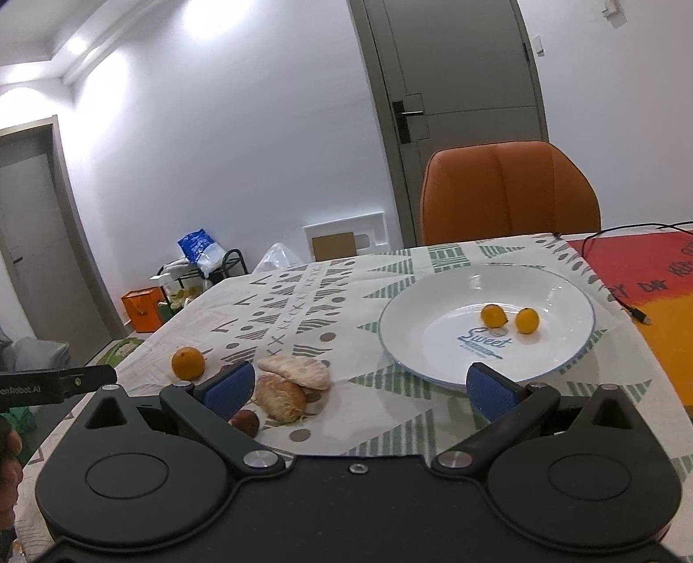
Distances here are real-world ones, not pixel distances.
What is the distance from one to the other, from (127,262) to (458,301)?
8.968 feet

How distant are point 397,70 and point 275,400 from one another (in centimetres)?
168.4

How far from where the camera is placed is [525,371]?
0.243m

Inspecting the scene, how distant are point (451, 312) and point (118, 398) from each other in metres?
0.333

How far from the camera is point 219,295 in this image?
0.610 m

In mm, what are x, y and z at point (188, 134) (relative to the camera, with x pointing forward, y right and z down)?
(1776, -1004, -928)

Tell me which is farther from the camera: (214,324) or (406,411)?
(214,324)

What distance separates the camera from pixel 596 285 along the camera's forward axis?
30.1cm

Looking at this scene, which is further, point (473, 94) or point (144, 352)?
point (473, 94)

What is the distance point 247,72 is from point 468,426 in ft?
6.523

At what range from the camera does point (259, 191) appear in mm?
1858

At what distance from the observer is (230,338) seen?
0.422m

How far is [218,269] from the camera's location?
1.958 metres

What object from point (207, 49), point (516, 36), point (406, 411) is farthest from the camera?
point (207, 49)

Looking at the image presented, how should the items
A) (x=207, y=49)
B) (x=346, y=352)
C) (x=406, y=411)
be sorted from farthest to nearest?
(x=207, y=49) > (x=346, y=352) > (x=406, y=411)

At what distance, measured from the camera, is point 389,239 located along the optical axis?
5.950ft

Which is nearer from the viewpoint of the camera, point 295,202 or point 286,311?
point 286,311

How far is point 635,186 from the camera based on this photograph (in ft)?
2.457

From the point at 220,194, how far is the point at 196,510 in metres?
2.099

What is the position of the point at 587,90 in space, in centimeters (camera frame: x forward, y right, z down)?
(86.2, 92.0, -74.6)

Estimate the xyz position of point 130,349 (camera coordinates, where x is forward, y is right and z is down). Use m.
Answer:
(2.136, -1.680, 0.522)

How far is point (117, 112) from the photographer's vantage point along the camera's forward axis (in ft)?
5.813

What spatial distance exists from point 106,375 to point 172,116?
7.031 ft
